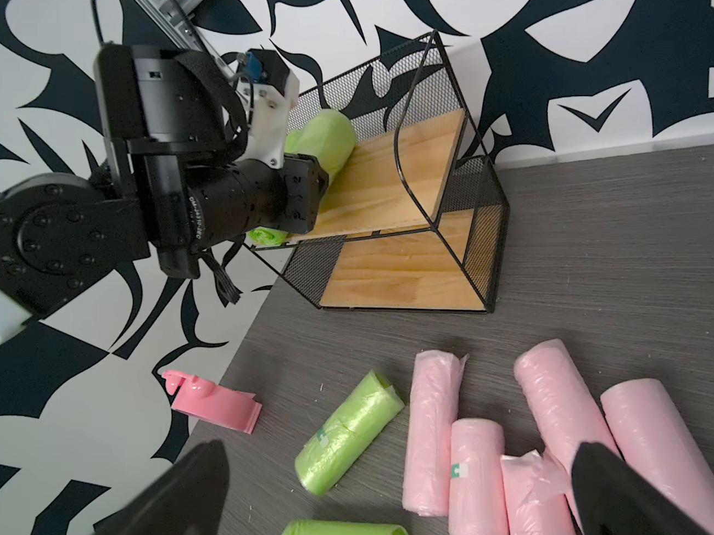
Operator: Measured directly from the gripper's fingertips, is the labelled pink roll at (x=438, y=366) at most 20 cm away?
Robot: No.
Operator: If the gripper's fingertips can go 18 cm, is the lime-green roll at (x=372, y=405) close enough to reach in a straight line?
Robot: No.
